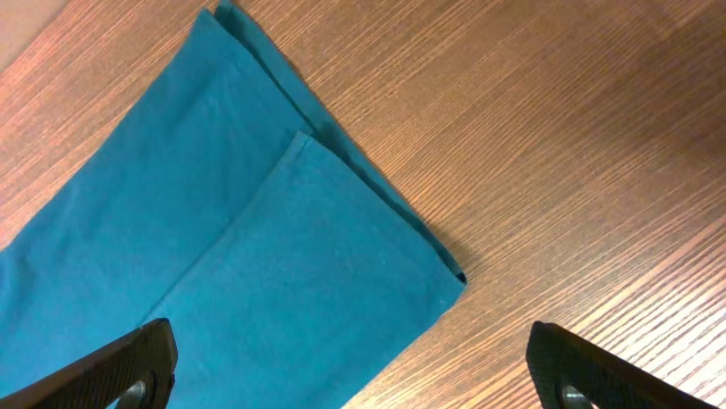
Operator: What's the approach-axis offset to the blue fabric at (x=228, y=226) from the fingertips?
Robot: 0.207 meters
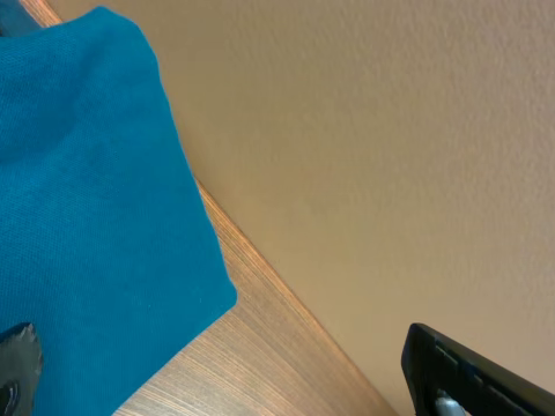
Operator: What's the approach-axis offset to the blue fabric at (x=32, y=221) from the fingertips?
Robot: 0.071 meters
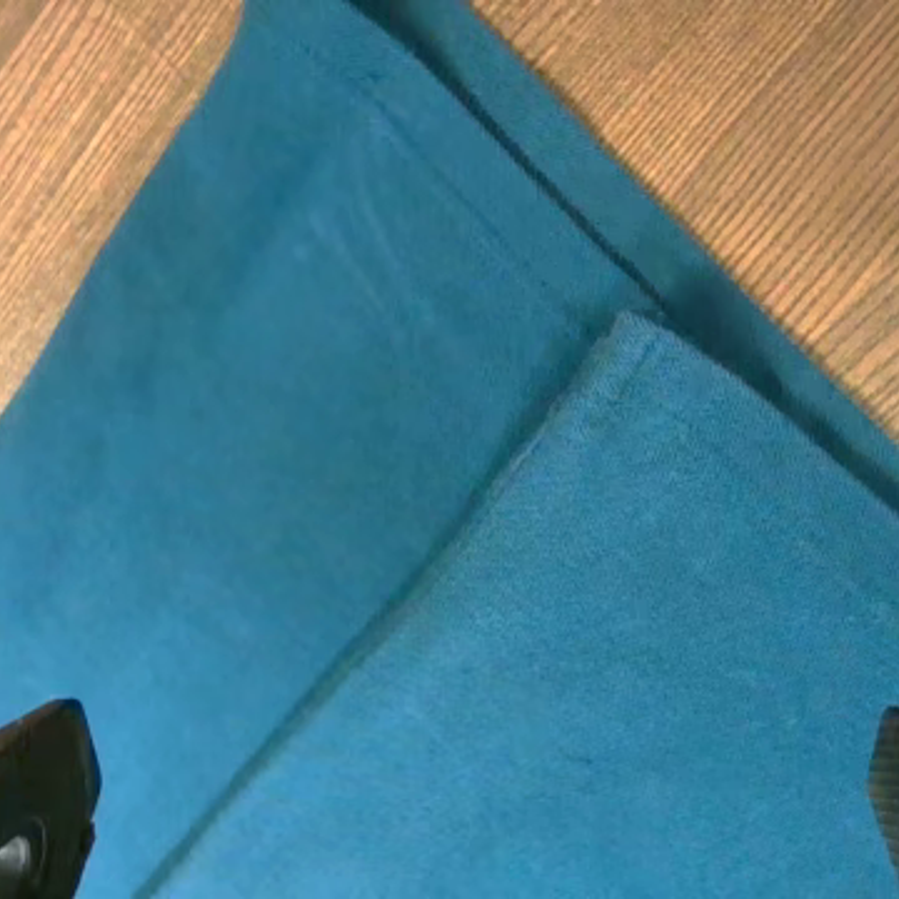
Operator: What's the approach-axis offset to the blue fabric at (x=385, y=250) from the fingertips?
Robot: 0.166 meters
